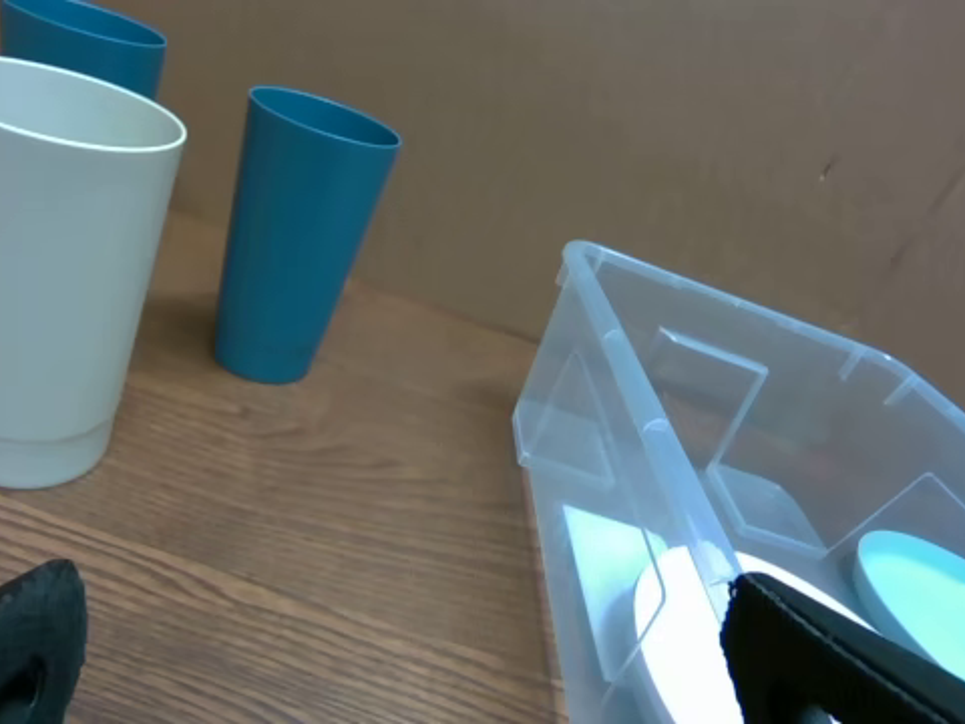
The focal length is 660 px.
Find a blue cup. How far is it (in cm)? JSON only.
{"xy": [316, 159], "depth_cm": 34.0}
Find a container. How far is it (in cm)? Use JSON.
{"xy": [736, 441], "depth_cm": 51.2}
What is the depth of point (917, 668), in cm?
6.6
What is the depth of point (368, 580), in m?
0.314
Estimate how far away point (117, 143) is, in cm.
27.6
